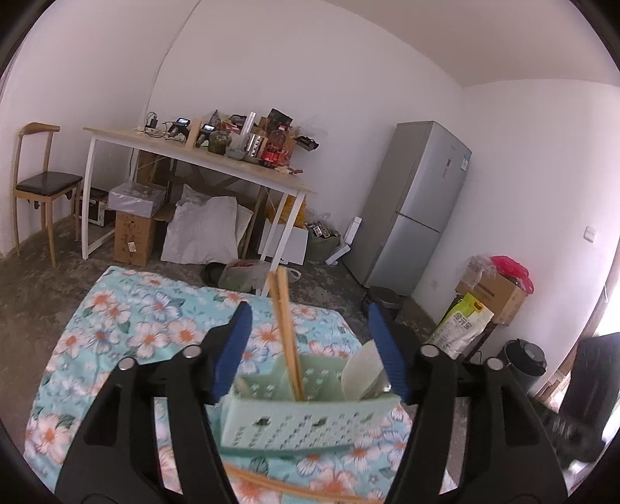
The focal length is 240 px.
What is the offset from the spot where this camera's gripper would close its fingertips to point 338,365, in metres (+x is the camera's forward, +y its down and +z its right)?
(0.111, 0.097, 0.030)

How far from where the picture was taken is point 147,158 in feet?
4.37

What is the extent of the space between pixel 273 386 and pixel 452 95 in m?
3.26

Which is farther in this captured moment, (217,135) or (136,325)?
(217,135)

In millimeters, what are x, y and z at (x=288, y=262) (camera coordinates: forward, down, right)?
(1973, 125, -190)

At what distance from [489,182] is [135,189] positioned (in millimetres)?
2683

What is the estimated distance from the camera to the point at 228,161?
3.039 feet

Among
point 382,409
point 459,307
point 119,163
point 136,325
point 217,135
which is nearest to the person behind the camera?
point 382,409

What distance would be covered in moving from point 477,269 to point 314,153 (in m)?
1.69

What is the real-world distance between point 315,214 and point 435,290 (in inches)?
54.07

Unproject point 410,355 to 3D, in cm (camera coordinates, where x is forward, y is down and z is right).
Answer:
(8.0, 4.2, 3.9)

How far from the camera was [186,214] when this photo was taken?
1.24m

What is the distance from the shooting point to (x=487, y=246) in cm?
159.0

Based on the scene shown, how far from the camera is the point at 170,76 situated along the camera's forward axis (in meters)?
1.54

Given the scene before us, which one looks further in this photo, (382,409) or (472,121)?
(472,121)

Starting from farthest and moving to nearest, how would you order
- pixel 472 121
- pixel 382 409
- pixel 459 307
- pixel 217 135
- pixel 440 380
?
pixel 472 121, pixel 459 307, pixel 217 135, pixel 382 409, pixel 440 380

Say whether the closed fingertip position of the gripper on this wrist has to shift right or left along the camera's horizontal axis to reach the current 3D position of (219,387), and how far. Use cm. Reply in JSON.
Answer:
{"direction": "left", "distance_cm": 3.1}

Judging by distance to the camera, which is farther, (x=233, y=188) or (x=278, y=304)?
(x=233, y=188)

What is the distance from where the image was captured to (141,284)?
36.2cm

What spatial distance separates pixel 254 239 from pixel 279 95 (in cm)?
132.8

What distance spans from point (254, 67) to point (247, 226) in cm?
151.4

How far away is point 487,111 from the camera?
5.558ft

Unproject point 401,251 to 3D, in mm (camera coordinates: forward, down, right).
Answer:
(2006, 34, 797)

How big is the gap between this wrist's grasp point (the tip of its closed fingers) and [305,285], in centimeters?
164.8

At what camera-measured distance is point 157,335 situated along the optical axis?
0.910 feet

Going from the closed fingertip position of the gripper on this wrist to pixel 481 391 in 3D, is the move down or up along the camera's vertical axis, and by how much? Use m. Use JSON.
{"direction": "down", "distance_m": 0.017}

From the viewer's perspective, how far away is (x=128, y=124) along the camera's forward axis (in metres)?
1.47
